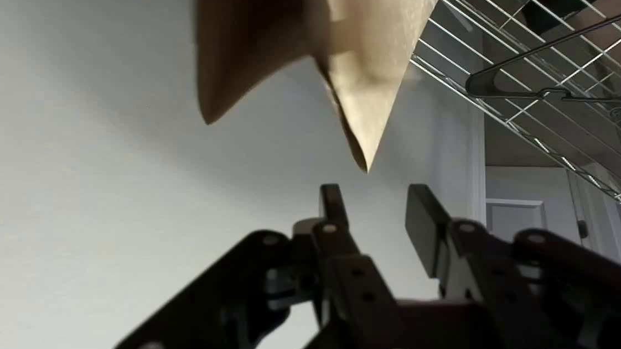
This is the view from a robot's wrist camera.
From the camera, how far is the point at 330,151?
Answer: 0.699 m
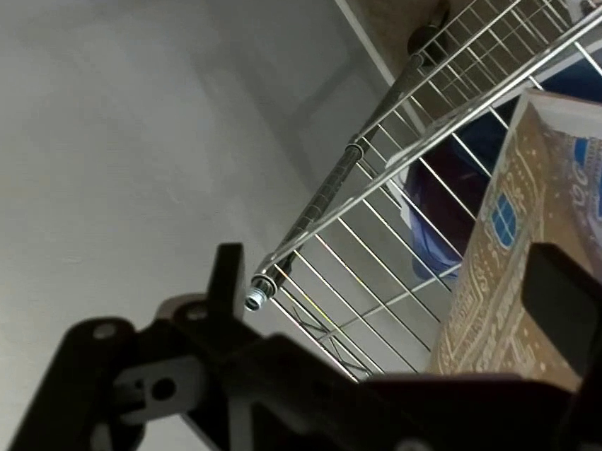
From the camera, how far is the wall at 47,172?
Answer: 0.512 m
